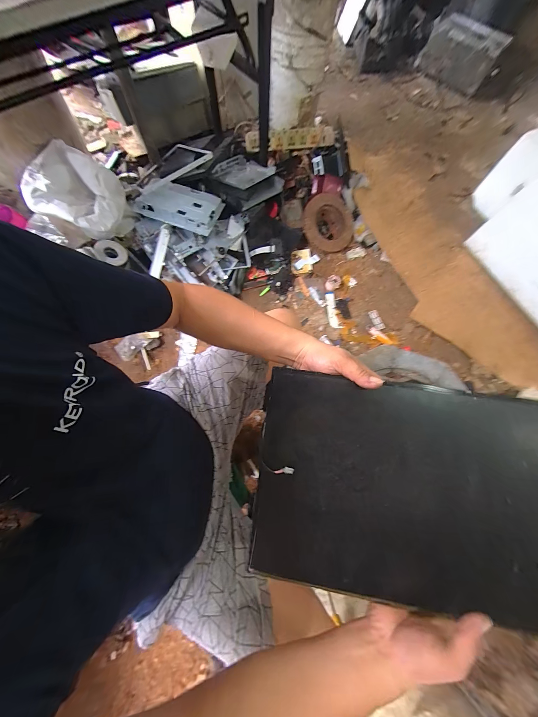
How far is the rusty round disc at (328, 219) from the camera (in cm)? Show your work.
Edge pixels: (328, 193), (328, 253)
Physical size ≈ 28.3 cm
Apparent size = 253 − 193 = 60 px
Focal length ≈ 250 px
Depth = focal length × physical size / apparent size = 250 × 28.3 / 60 = 117.9 cm
